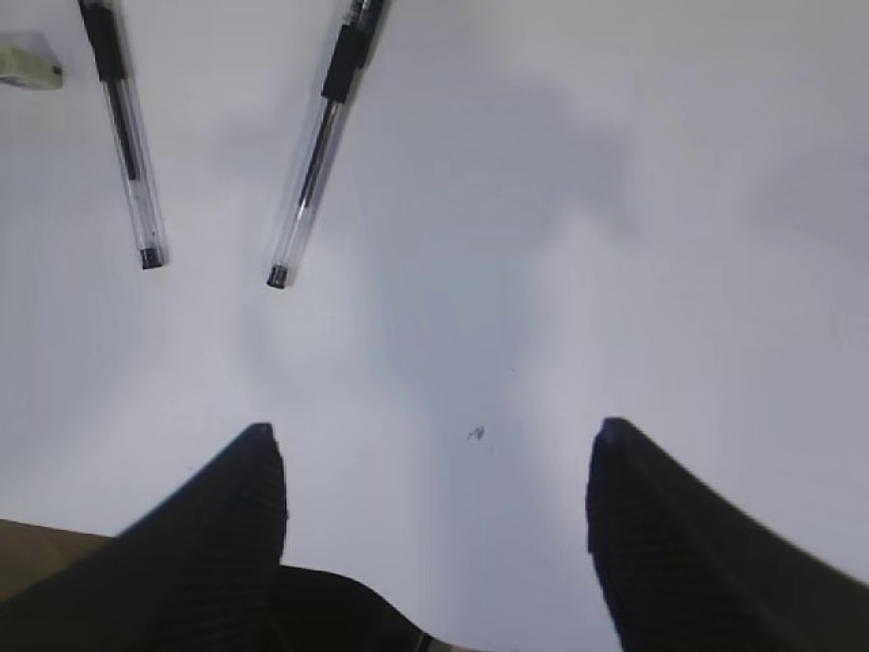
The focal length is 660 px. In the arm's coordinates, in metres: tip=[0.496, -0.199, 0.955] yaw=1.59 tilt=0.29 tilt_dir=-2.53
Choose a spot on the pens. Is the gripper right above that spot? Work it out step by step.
Pens: at (118, 131)
Going straight down, the gripper lands at: (486, 289)
Offset right in the image ≈ -0.163 m
Offset up in the image ≈ 0.065 m
Image right, in the arm's axes = (cos(yaw), sin(yaw)) = (cos(1.59), sin(1.59)) = (-0.019, 1.000)
Image up, in the arm's axes = (-sin(yaw), cos(yaw)) = (-1.000, -0.019)
Move = offset right × image right + offset up × image up = -0.163 × (-0.019, 1.000) + 0.065 × (-1.000, -0.019) = (-0.062, -0.164) m
New position = tip + move = (0.496, -0.199) + (-0.062, -0.164) = (0.434, -0.363) m
Distance to move = √((-0.062)² + (-0.164)²) = 0.175 m
Lined up (within 0.02 m)? 0.175 ≥ 0.02, so no
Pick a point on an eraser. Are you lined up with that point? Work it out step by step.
Eraser: at (27, 64)
Going straight down, the gripper lands at: (486, 289)
Offset right in the image ≈ -0.190 m
Offset up in the image ≈ 0.091 m
Image right, in the arm's axes = (cos(yaw), sin(yaw)) = (cos(1.59), sin(1.59)) = (-0.019, 1.000)
Image up, in the arm's axes = (-sin(yaw), cos(yaw)) = (-1.000, -0.019)
Move = offset right × image right + offset up × image up = -0.190 × (-0.019, 1.000) + 0.091 × (-1.000, -0.019) = (-0.087, -0.192) m
New position = tip + move = (0.496, -0.199) + (-0.087, -0.192) = (0.409, -0.391) m
Distance to move = √((-0.087)² + (-0.192)²) = 0.211 m
Lined up (within 0.02 m)? 0.211 ≥ 0.02, so no
